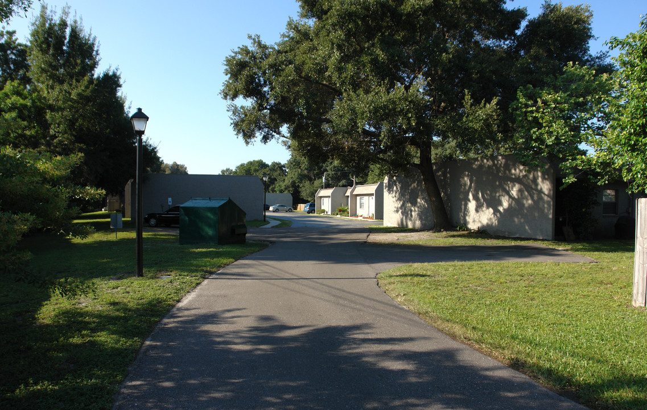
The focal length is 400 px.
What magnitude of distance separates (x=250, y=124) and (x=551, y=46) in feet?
44.9

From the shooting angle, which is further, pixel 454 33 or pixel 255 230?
pixel 255 230

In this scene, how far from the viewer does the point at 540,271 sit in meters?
9.56

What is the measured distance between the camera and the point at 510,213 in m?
18.0

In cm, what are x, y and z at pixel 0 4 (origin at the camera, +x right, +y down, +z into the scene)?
(-493, -306, 612)

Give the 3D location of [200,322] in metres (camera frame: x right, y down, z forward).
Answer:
(-1.79, 1.71, 5.86)

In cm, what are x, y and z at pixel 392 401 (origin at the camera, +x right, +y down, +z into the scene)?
(61, 173, 354)

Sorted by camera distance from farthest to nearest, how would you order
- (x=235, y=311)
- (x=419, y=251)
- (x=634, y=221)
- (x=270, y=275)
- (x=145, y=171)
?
(x=145, y=171) → (x=634, y=221) → (x=419, y=251) → (x=270, y=275) → (x=235, y=311)

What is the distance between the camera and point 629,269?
9.84 metres

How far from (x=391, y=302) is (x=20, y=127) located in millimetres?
6266

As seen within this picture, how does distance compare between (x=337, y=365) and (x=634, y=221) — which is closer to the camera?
(x=337, y=365)

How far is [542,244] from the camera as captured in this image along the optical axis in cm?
1545

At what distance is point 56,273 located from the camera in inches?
359

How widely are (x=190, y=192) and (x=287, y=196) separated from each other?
126ft

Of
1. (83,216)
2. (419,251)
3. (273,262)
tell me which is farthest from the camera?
(83,216)

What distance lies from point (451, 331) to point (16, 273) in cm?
495

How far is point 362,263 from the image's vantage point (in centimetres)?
1145

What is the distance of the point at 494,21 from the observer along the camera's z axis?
17.6 m

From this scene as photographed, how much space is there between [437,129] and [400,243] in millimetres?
4998

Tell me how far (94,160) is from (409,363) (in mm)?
23682

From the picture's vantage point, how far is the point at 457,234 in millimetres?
19359

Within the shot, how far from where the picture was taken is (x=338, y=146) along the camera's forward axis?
63.9 ft
